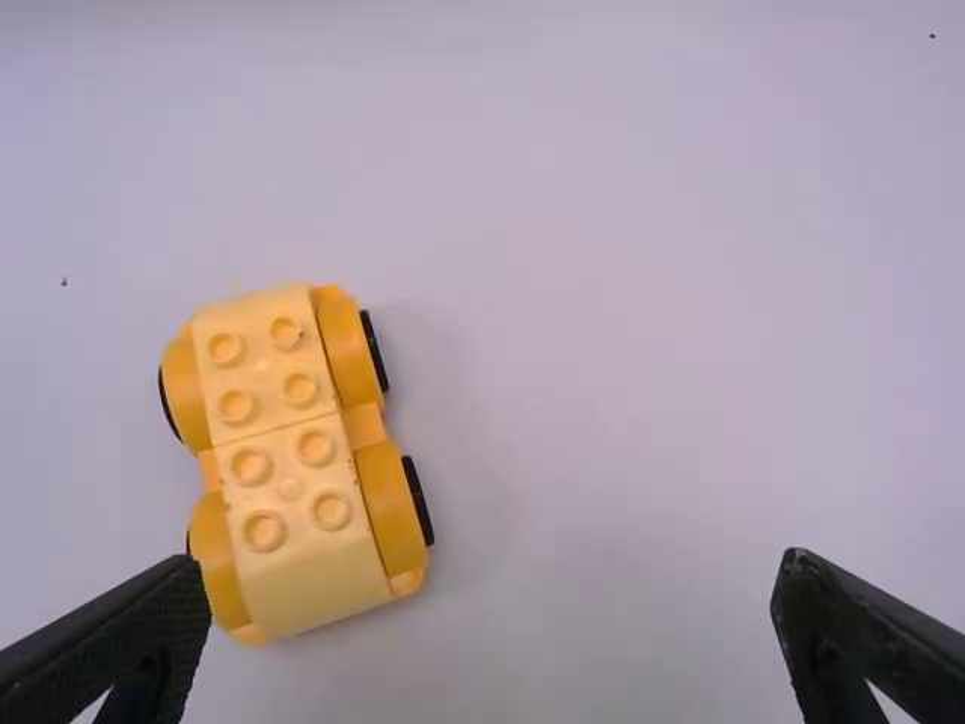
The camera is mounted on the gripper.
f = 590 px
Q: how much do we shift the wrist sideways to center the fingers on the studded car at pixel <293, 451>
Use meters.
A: left: 0.048
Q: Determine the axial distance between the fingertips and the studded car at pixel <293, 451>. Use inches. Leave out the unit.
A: 2.1
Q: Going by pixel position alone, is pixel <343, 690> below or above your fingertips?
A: below
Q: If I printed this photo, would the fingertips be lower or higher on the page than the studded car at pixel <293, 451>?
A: lower
